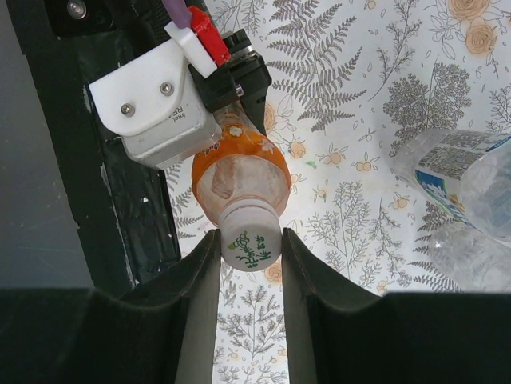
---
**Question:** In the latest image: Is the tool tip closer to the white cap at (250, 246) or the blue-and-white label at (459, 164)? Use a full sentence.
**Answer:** Between the white cap at (250, 246) and the blue-and-white label at (459, 164), the closer to the fingers is the white cap.

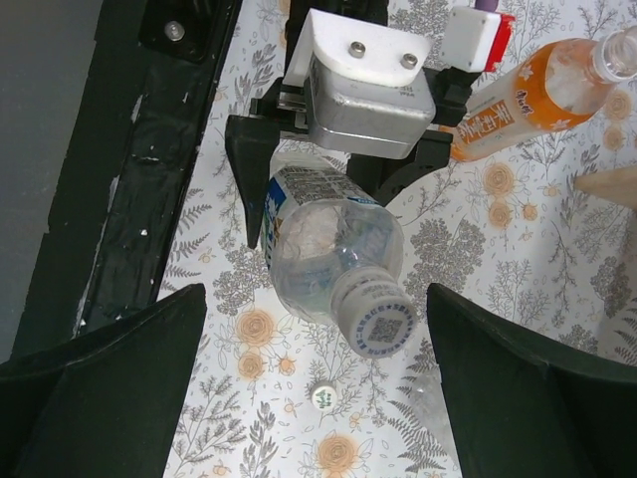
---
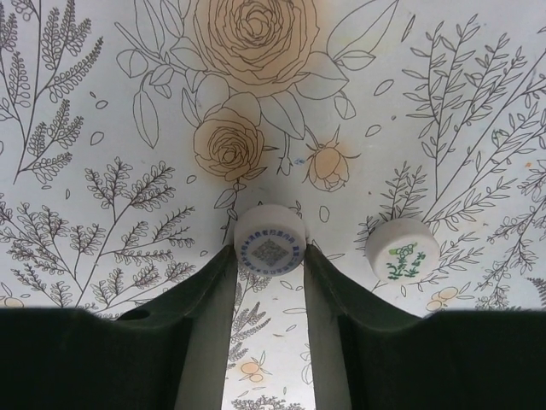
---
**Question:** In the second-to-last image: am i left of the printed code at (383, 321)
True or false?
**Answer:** true

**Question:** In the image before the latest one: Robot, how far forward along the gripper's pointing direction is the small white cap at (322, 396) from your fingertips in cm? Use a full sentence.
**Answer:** In the gripper's forward direction, the gap from the tips to the small white cap at (322, 396) measures 6 cm.

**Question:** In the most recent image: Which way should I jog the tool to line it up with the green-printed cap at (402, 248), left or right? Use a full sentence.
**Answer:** Relative to the gripper, the green-printed cap at (402, 248) is on the right.

